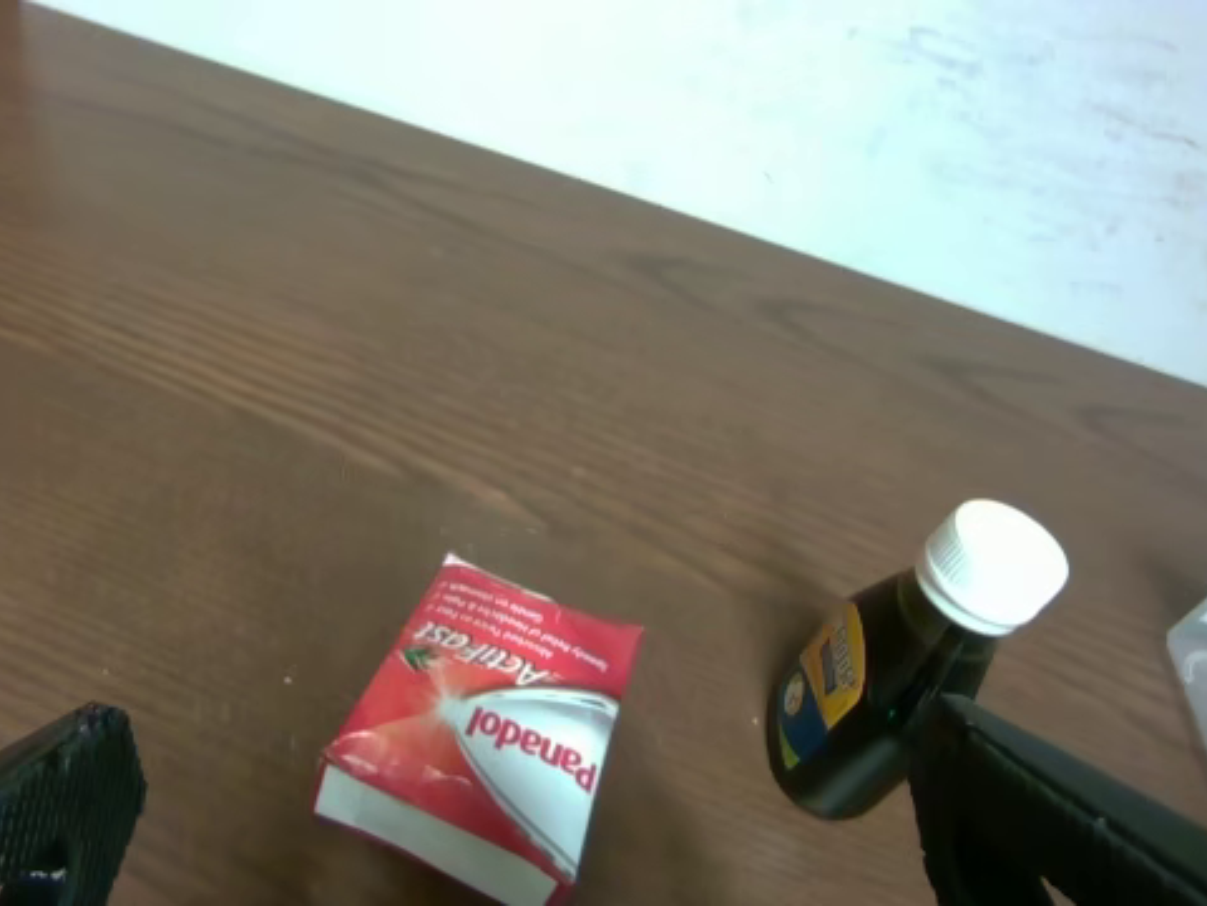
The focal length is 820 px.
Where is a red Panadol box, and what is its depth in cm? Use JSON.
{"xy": [463, 763], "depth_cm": 21.6}
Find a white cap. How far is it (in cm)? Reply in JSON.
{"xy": [994, 570], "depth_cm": 20.3}
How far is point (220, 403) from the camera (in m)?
0.35
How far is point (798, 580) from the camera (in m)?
0.34
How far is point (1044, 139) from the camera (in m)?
0.51
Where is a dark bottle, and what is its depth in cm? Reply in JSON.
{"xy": [898, 653], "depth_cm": 22.4}
